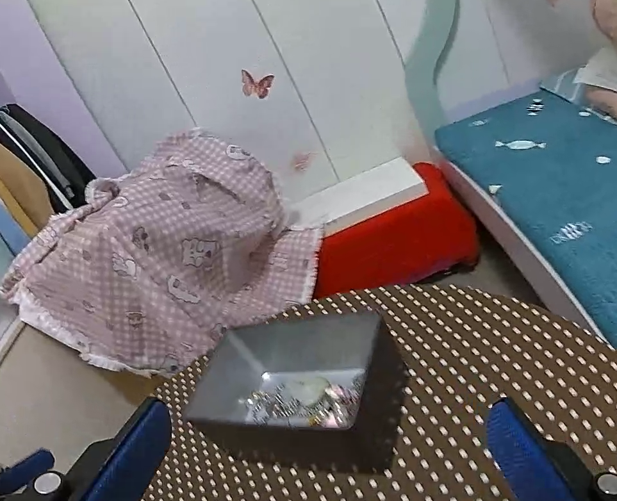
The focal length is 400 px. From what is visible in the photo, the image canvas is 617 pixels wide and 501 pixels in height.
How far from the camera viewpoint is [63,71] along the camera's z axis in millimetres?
1216

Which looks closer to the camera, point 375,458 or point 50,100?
point 375,458

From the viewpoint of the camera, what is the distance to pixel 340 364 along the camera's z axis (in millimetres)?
314

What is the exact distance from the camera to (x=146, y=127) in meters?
1.409

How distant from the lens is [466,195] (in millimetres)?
1203

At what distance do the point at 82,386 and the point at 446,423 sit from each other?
3.632 feet

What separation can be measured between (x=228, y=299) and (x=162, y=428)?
1008 millimetres

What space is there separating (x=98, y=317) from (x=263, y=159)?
87.4 centimetres

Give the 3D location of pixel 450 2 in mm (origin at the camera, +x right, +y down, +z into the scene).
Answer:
(496, -922, 1169)

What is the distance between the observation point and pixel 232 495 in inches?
10.45

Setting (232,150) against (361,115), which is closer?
(232,150)

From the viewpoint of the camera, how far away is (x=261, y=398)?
1.097ft

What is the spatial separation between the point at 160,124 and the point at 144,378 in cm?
93.6

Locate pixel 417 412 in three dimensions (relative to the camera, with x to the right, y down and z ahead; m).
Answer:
(0.078, 0.115, 0.258)

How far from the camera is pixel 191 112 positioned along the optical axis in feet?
4.584

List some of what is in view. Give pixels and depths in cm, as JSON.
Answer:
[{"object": "box", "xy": [296, 386], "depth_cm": 32.6}]

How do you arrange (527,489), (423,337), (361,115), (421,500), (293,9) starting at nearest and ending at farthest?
(527,489) → (421,500) → (423,337) → (293,9) → (361,115)

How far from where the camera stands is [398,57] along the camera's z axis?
4.302ft
